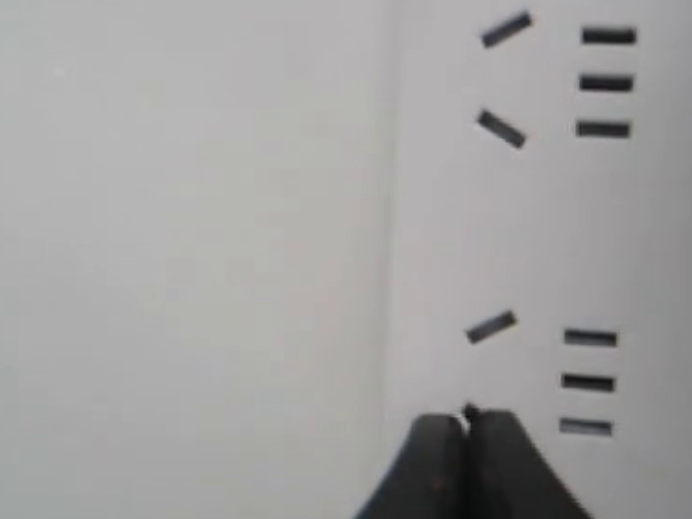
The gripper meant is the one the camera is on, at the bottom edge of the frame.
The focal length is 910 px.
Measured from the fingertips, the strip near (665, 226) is 4.9 centimeters away.
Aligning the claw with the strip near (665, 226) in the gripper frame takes 2.8 centimeters right and 3.2 centimeters up.
